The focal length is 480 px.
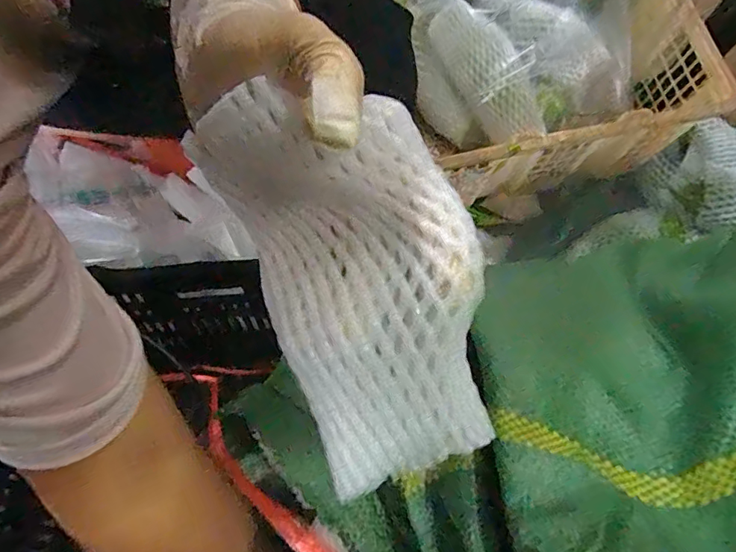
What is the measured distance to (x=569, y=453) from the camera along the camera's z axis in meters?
0.236

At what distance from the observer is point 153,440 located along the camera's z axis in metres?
0.292

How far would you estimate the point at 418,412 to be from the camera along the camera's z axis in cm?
18.1

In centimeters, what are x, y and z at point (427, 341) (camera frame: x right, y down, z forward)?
(2.2, 2.4, 17.7)

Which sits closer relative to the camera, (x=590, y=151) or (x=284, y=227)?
(x=284, y=227)

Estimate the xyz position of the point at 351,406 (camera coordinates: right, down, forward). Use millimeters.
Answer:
(-6, 49, 182)

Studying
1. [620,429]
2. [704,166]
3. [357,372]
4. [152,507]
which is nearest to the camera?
[357,372]

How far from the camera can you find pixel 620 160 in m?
0.587

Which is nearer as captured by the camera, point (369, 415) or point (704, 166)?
point (369, 415)

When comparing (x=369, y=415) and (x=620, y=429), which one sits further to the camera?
(x=620, y=429)

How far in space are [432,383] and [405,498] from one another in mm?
122

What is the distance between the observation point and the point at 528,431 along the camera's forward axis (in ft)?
0.786

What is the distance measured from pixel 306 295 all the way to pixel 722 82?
553mm

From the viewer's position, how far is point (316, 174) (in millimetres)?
188

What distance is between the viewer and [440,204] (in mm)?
186

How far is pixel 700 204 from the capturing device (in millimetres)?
589

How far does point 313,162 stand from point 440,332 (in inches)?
3.14

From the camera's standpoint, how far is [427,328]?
0.578 feet

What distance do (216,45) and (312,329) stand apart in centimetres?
11.5

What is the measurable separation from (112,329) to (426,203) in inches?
7.25

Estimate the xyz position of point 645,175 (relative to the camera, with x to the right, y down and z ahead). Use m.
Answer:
(0.404, -0.146, 0.702)

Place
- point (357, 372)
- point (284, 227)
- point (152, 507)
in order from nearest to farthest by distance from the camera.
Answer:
point (357, 372), point (284, 227), point (152, 507)

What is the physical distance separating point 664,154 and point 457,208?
2.098 feet
